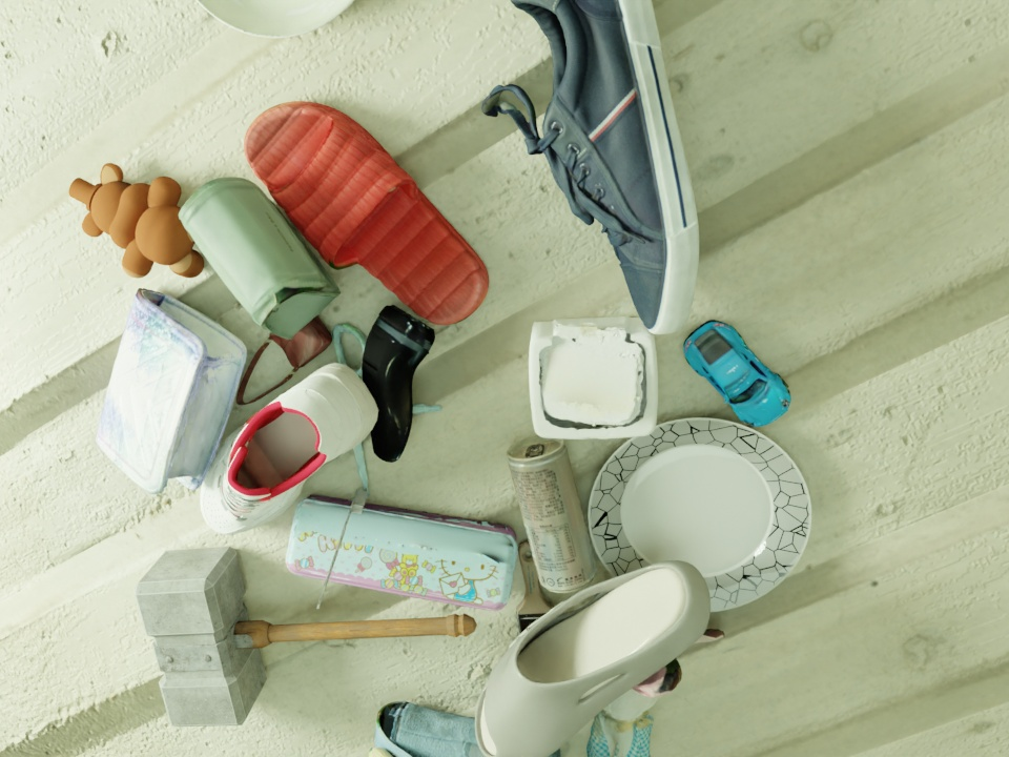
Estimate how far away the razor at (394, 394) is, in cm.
85.1
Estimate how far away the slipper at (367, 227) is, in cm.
81.1
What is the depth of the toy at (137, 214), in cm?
85.6
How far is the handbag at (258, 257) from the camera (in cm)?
80.2
